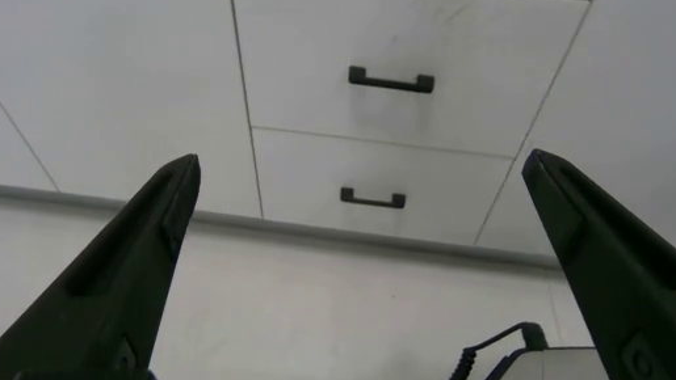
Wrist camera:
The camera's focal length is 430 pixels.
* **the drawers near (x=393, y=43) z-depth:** 50.3 cm
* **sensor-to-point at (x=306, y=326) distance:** 74.4 cm
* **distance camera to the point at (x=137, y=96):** 61.1 cm
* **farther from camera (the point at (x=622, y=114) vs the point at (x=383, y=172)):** The point at (x=383, y=172)
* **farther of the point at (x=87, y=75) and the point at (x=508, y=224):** The point at (x=508, y=224)
